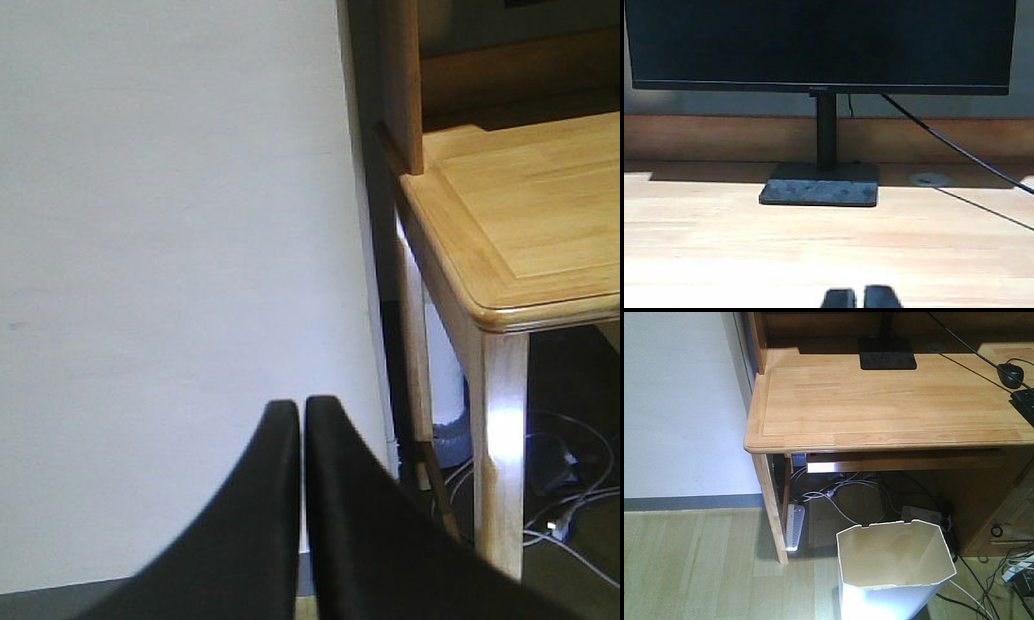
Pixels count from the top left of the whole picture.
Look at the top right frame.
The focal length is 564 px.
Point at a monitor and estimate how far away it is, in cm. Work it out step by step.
Location: (818, 10)
Opposite edges: (631, 68), (1010, 68)
Apparent size = 1010 - 631 = 379 px
Real size ≈ 55.1 cm
Depth = focal length · real size / apparent size = 564 · 55.1 / 379 = 82.0 cm
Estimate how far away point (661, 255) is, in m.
0.664
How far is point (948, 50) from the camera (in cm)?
82.3
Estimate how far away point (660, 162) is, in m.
0.982
